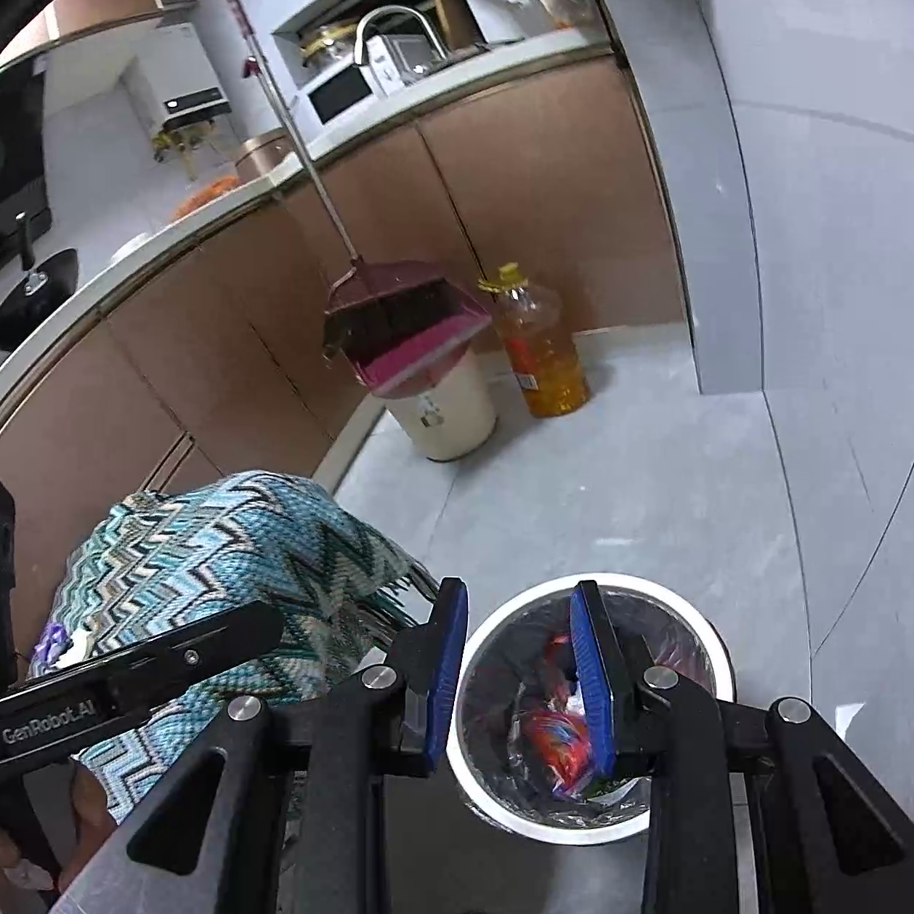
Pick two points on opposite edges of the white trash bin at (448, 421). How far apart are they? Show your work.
Actual size ≈ 20.3 cm
Opposite edges: (409, 436), (487, 389)
Apparent size = sqrt((487 - 409)^2 + (436 - 389)^2) = 91 px
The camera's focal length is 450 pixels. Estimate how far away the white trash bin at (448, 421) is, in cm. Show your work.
Depth = focal length * actual size / apparent size = 450 * 20.3 / 91 = 100.4 cm
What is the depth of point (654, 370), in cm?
102.4
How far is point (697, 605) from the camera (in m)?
0.609
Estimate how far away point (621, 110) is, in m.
0.638
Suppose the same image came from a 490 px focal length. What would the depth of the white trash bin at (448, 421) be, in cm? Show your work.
Depth = focal length * actual size / apparent size = 490 * 20.3 / 91 = 109.3 cm
